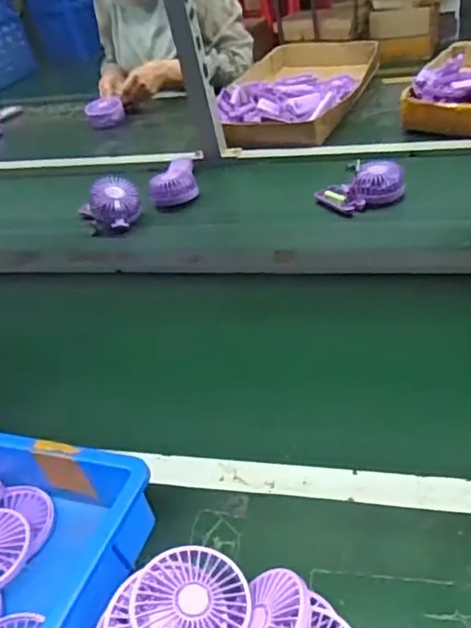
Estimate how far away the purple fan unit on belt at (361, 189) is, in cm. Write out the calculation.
Edge pixels: (315, 198), (404, 173)
Actual size ≈ 15.3 cm
Apparent size = √((404 − 315)² + (198 − 173)²) = 92 px
Focal length ≈ 590 px
Depth = focal length × actual size ÷ apparent size = 590 × 15.3 ÷ 92 = 98.1 cm
